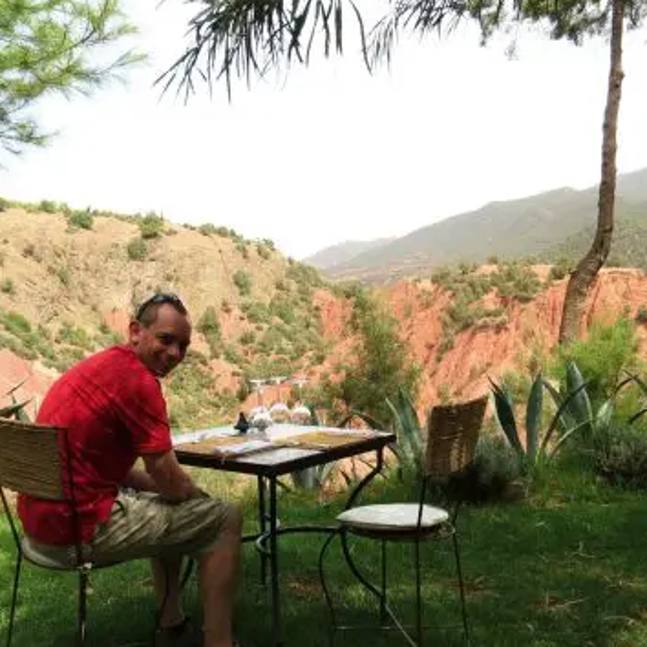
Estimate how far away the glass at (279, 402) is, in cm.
380.2
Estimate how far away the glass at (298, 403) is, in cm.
384.4
